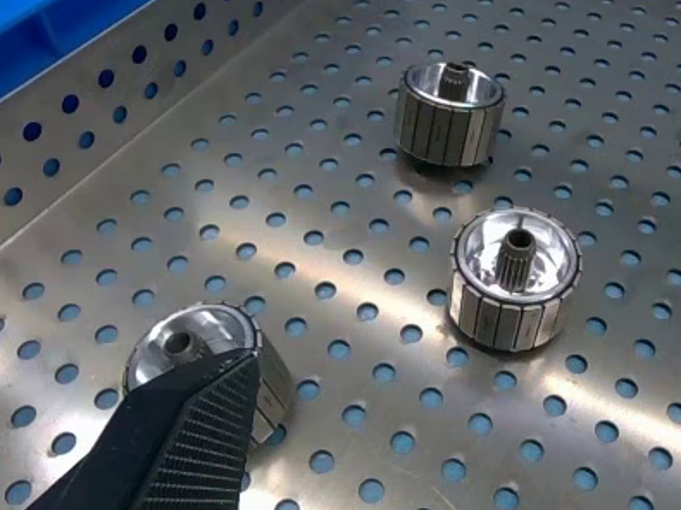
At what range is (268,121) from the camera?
11.54 inches

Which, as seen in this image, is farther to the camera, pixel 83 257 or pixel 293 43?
pixel 293 43

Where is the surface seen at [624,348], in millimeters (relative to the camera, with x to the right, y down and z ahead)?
(94, 31, 215)

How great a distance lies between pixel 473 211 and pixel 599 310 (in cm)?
6.2

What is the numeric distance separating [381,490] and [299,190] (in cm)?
12.5

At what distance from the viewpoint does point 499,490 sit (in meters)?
0.188

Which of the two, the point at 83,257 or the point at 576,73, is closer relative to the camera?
the point at 83,257

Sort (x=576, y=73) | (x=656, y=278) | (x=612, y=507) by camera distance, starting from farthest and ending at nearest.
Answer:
(x=576, y=73), (x=656, y=278), (x=612, y=507)

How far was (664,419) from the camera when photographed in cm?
19.8

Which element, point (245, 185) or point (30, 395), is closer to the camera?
point (30, 395)

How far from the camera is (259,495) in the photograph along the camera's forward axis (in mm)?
191

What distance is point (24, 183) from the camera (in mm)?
252

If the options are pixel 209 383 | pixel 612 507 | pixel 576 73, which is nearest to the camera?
pixel 209 383

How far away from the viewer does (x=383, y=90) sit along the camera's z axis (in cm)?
30.6

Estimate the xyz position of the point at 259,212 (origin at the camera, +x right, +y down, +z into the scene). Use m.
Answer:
(-0.030, -0.015, 0.261)

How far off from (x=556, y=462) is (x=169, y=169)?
0.599 ft

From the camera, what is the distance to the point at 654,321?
22.2 cm

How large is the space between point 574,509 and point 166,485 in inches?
5.86

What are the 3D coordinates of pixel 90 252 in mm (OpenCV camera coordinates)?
(-88, 0, 252)

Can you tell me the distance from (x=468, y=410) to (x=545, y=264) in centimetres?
5.1

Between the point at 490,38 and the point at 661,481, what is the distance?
22.5 centimetres

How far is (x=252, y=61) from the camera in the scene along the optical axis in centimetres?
32.0

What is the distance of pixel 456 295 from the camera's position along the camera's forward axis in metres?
0.210
